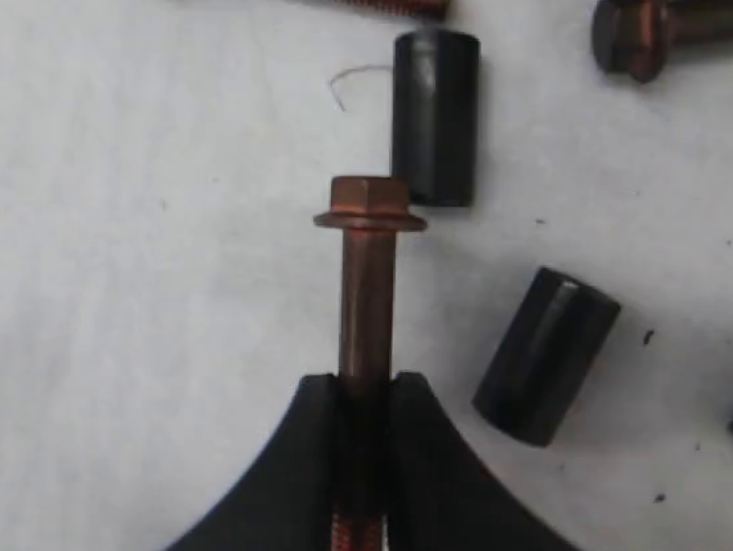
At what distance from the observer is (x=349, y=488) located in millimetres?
106

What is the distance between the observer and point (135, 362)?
16.2 centimetres

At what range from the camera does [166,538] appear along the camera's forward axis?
0.546 feet

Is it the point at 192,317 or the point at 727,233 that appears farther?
the point at 192,317

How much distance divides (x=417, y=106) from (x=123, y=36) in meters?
0.076

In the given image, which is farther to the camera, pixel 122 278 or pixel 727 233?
pixel 122 278

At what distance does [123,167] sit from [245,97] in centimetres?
3.5

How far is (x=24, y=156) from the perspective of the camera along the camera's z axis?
16.1 centimetres

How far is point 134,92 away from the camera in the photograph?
0.154 m

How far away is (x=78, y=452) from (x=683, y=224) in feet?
0.503

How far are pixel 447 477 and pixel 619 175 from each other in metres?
0.088

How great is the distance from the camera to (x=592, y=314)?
12.8 centimetres

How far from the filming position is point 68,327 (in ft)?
0.540

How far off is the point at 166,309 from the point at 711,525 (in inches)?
5.18

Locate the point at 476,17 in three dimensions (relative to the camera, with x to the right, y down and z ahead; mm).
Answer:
(24, -56, 140)

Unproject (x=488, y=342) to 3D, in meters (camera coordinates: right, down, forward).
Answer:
(0.027, 0.015, 0.147)

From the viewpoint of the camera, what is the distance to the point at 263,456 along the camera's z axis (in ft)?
0.274

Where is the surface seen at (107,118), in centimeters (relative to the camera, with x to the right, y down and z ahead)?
(-6.3, -3.8, 15.6)

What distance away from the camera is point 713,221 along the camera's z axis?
0.136 m

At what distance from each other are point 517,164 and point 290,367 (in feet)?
0.231
